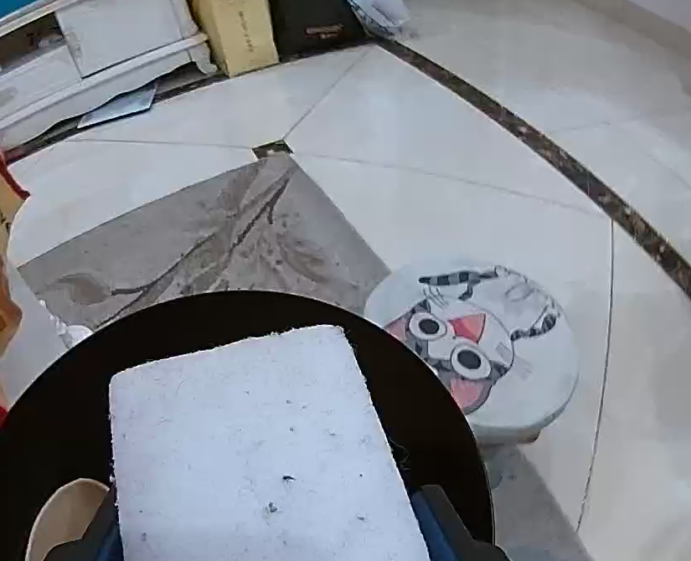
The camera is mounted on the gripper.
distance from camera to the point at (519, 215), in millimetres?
~1009 mm.
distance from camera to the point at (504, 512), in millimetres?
~596 mm.
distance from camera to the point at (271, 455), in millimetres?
~97 mm.
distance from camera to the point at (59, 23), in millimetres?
~1306 mm.
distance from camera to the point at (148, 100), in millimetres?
~1535 mm.
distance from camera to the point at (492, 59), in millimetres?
~1611 mm.
